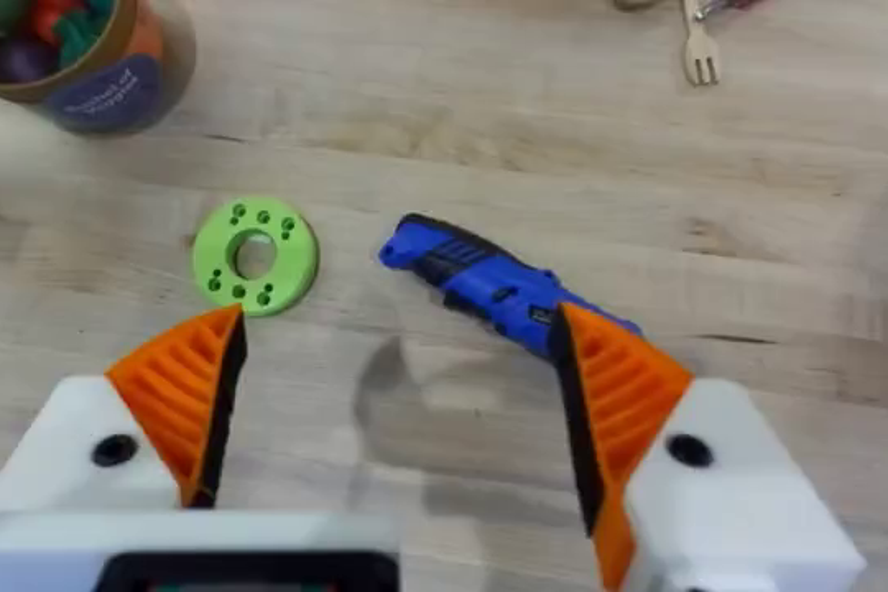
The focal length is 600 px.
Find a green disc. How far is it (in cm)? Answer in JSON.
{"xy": [254, 216], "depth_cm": 44.0}
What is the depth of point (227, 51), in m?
0.486
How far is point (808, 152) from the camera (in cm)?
43.9
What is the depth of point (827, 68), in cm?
44.8
